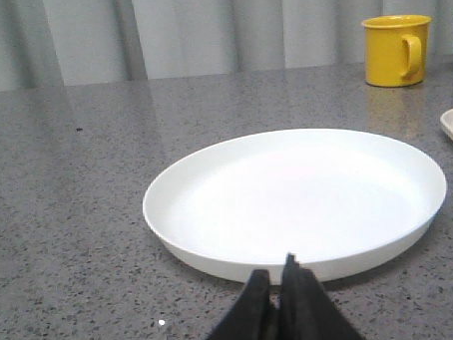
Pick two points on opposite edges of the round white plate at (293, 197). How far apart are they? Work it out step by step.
Physical size ≈ 17.0 cm
Edge pixels: (143, 214), (446, 197)
Size in the image = √((446 - 143)² + (214 - 197)²) = 303 px
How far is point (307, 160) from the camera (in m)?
0.378
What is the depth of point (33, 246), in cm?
30.2
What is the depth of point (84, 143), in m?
0.475
